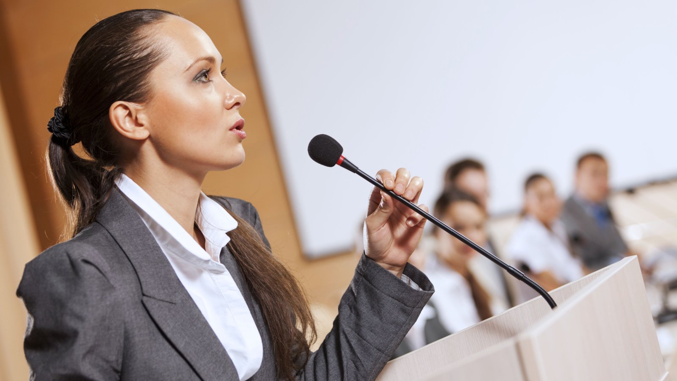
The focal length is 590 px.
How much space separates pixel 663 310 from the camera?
3260 millimetres

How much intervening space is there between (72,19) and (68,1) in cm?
12

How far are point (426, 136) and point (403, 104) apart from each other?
0.25 meters

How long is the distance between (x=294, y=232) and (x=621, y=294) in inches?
121

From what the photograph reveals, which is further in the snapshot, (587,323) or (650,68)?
(650,68)

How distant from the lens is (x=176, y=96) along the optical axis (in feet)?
3.01

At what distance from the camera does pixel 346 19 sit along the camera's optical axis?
12.1ft

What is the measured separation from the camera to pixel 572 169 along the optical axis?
3443mm

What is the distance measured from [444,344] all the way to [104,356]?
1.50ft

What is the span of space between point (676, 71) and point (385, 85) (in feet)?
5.53

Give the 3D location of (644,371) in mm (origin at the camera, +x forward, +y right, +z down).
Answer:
(746, 387, 228)

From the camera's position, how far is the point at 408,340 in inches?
94.3

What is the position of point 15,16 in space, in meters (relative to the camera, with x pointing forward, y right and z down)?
(3.91, -2.14, -1.15)

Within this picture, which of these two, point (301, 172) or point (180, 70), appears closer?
point (180, 70)

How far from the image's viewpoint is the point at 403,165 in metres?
3.57

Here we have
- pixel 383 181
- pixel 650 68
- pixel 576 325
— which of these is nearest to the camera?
pixel 576 325

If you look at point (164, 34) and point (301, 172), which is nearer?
point (164, 34)

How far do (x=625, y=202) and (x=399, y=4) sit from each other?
180 centimetres

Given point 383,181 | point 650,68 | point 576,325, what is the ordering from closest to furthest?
1. point 576,325
2. point 383,181
3. point 650,68

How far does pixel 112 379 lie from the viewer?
0.72m

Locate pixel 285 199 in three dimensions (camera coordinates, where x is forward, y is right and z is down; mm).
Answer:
(3719, -332, 55)

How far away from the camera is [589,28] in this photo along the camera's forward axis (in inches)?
137

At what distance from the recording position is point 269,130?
12.3ft
